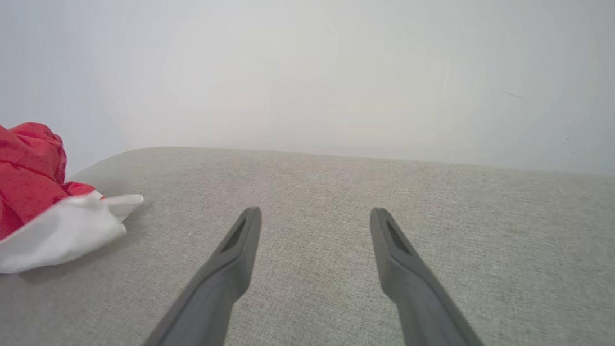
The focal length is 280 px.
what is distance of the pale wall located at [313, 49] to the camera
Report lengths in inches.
18.2 inches
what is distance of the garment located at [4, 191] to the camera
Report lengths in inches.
9.1 inches
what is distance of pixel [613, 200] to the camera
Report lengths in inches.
7.9 inches
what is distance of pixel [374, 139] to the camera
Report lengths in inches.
19.7 inches
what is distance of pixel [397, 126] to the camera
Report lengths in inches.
18.7 inches
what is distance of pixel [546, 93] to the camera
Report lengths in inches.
14.3 inches
